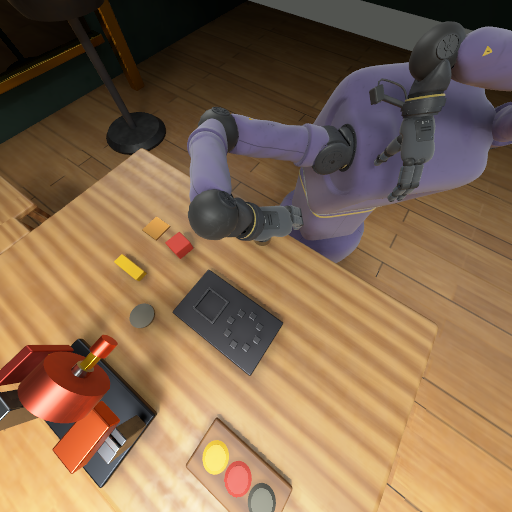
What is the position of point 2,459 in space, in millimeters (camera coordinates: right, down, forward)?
(-1203, 966, 974)

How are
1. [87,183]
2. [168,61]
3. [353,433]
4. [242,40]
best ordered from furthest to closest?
[242,40] > [168,61] > [87,183] > [353,433]

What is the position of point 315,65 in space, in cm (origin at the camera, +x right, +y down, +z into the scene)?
(67.4, -215.8, 232.4)

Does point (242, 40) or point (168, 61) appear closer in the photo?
point (168, 61)

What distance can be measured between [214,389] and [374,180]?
65.4 centimetres

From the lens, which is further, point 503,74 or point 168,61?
point 168,61

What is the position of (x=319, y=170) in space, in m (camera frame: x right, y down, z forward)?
(0.182, -0.245, 0.588)

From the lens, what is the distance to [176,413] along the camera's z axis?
1.449 feet

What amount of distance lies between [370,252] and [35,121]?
10.272 ft

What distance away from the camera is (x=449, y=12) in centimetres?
266.1

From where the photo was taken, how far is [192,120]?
1.94 meters

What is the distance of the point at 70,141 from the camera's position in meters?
1.82

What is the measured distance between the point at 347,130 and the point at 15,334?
989 millimetres

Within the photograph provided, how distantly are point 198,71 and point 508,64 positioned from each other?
2.81 meters

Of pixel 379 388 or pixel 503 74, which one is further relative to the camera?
pixel 379 388

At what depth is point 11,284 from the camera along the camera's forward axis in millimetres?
553

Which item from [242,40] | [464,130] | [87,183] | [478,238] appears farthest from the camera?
[242,40]

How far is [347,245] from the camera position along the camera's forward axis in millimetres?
1214

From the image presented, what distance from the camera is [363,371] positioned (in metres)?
0.47

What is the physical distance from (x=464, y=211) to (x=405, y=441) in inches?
62.70

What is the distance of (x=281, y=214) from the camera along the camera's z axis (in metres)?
0.38

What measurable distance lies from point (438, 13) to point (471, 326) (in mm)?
4086

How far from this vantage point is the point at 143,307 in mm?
522
